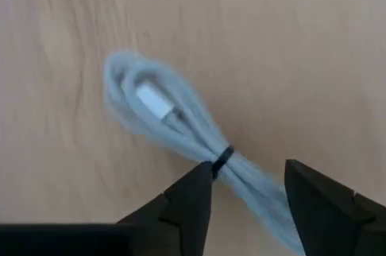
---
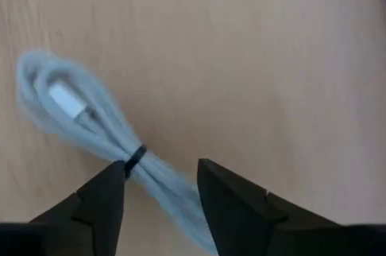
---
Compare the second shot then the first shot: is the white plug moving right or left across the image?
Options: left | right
right

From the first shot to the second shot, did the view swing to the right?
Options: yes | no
yes

